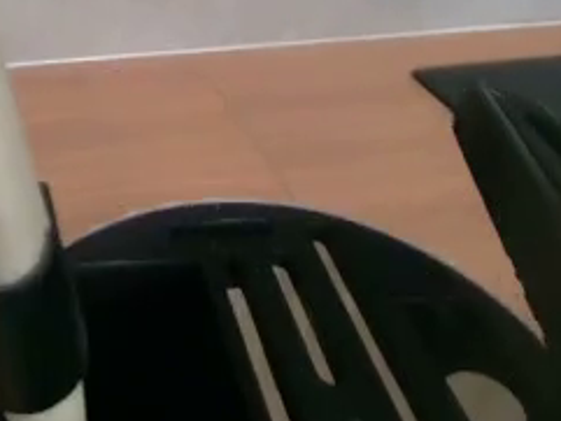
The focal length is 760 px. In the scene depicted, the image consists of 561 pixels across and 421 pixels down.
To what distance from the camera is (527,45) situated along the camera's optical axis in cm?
89.3

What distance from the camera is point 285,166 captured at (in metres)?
0.604

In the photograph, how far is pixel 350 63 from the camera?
78.3cm

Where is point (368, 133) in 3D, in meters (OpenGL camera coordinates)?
(0.072, 0.066, -0.675)

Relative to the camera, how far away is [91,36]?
2.201ft

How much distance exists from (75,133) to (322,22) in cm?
32.6

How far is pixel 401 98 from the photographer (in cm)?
74.2

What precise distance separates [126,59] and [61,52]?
6.1 centimetres

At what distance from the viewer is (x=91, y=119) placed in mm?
585

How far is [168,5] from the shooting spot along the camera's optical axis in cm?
69.1

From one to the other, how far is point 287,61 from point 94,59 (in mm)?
194

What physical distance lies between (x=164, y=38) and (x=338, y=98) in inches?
6.77

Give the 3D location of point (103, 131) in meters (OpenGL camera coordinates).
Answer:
(-0.138, 0.061, -0.577)

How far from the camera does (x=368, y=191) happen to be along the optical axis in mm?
600

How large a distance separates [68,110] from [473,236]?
0.318 metres

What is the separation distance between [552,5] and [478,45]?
12.2cm

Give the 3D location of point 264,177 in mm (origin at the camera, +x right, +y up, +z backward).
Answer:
(-15, 25, -585)

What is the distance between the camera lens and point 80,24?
2.163ft
